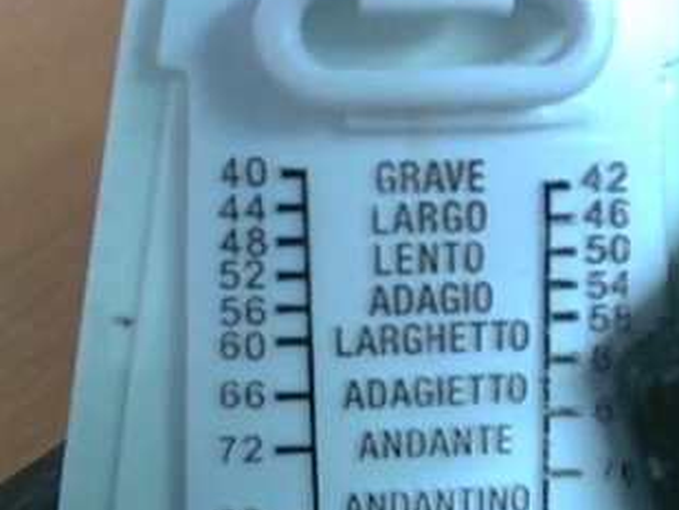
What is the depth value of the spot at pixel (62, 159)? about 30.5 cm
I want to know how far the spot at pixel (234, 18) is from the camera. about 6.2 cm
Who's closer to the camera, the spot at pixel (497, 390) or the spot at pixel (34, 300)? the spot at pixel (497, 390)
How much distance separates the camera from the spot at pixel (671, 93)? about 6.2 cm
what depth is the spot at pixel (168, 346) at about 6.4 cm
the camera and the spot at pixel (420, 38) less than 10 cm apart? yes
